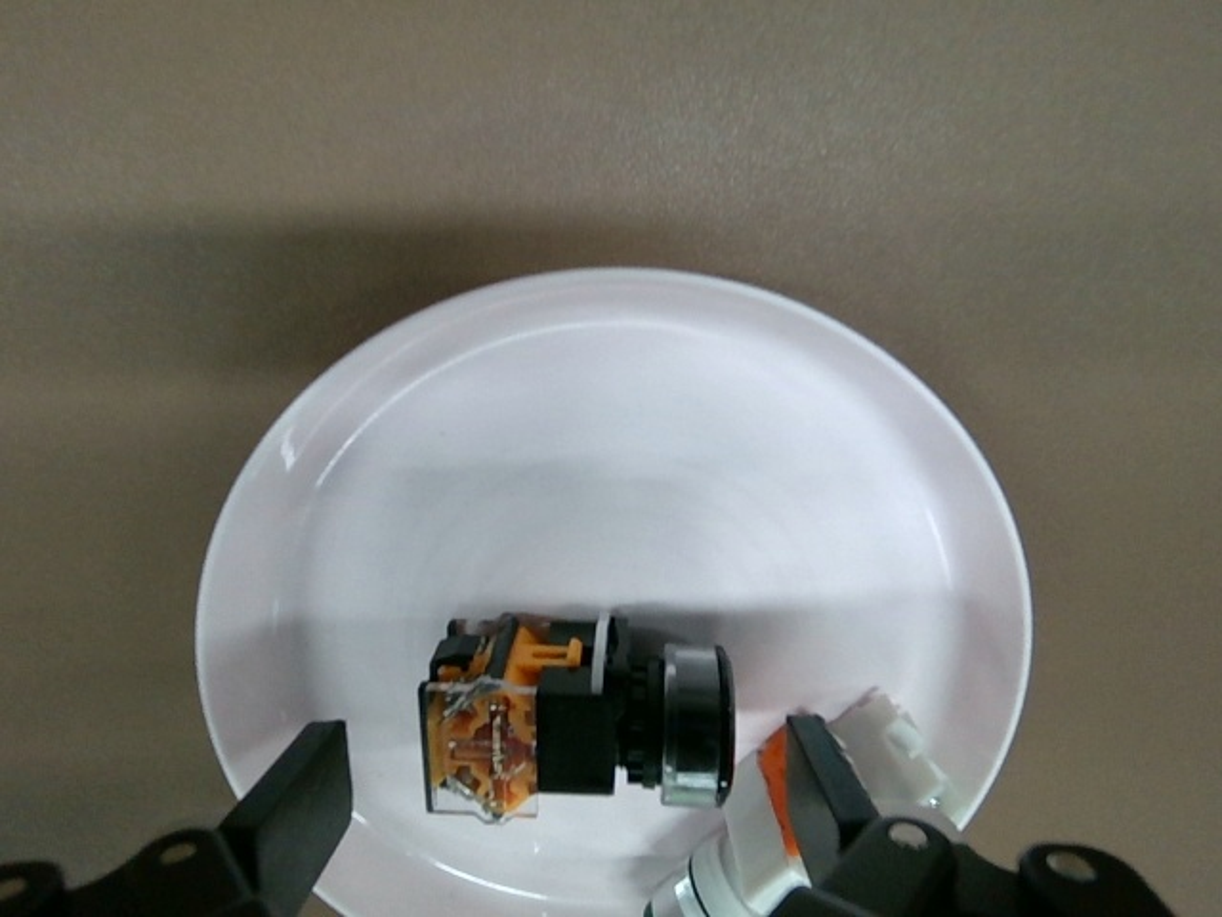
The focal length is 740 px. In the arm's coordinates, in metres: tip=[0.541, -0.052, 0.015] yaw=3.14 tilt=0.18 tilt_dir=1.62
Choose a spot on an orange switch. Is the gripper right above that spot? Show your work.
Orange switch: pixel (554, 717)
Going straight down, the gripper lands at: (566, 730)
Gap right in the picture ≈ -0.002 m
Gap up in the picture ≈ 0.010 m
Picture right, in the arm's axes = (cos(yaw), sin(yaw)) = (cos(3.14), sin(3.14)) = (-1.000, 0.002)
Picture up, in the arm's axes = (-sin(yaw), cos(yaw)) = (-0.002, -1.000)
Move = gap right · picture right + gap up · picture up = -0.002 · (-1.000, 0.002) + 0.010 · (-0.002, -1.000) = (0.002, -0.010) m
Goal = tip + move = (0.541, -0.052) + (0.002, -0.010) = (0.543, -0.062) m
Distance to move = √(0.002² + (-0.010)²) = 0.010 m
Lined up (within 0.02 m)? 0.010 < 0.02, so yes
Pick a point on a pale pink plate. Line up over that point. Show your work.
Pale pink plate: pixel (631, 459)
Going straight down, the gripper lands at: (566, 730)
Gap right in the picture ≈ 0.015 m
Gap up in the picture ≈ 0.057 m
Picture right, in the arm's axes = (cos(yaw), sin(yaw)) = (cos(3.14), sin(3.14)) = (-1.000, 0.002)
Picture up, in the arm's axes = (-sin(yaw), cos(yaw)) = (-0.002, -1.000)
Move = gap right · picture right + gap up · picture up = 0.015 · (-1.000, 0.002) + 0.057 · (-0.002, -1.000) = (-0.015, -0.057) m
Goal = tip + move = (0.541, -0.052) + (-0.015, -0.057) = (0.526, -0.109) m
Distance to move = √((-0.015)² + (-0.057)²) = 0.059 m
Lined up before the move (within 0.02 m)? 0.059 ≥ 0.02, so no
